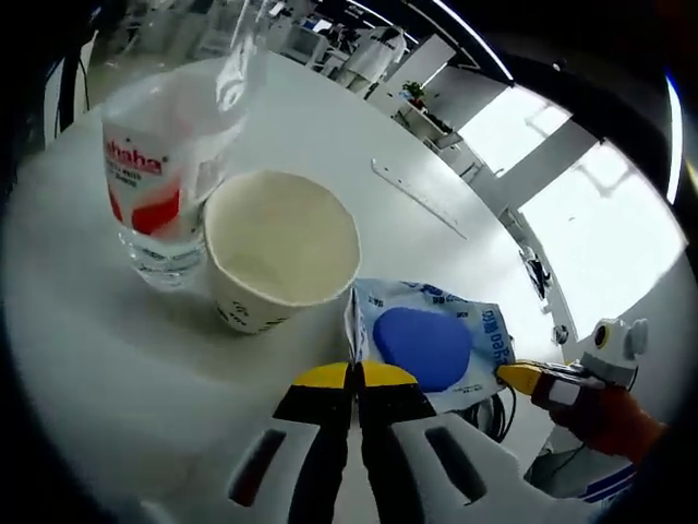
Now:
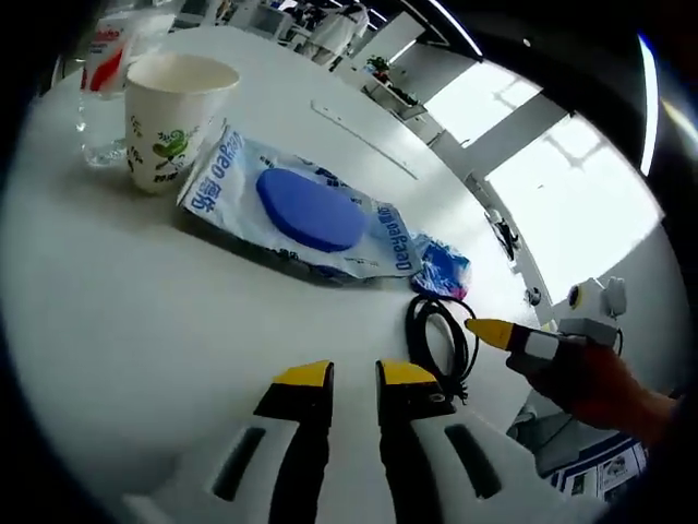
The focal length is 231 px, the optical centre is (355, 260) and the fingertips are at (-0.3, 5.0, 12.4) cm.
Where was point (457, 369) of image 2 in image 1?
[494, 431]
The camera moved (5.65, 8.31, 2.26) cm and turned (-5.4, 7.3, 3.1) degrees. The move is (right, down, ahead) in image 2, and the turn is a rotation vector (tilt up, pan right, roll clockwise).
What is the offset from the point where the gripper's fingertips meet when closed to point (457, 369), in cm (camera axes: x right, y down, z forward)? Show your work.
Match in image 1: (494, 431)
Lens distortion: too large to triangulate
Depth by eye ≈ 22.0 cm
Right of the camera ≈ 11.5 cm
Down from the camera ≈ 12.3 cm
From the fingertips = (right, down, depth) - fingertips = (11.5, 12.3, 22.0) - (-0.3, 5.0, 12.4) = (11.8, 7.3, 9.6) cm
Between the fingers? no
